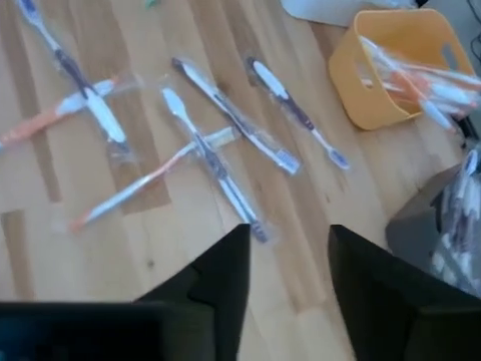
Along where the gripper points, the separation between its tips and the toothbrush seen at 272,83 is 32.1 centimetres.
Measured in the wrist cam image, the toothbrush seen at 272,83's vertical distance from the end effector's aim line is 2.7 centimetres up.
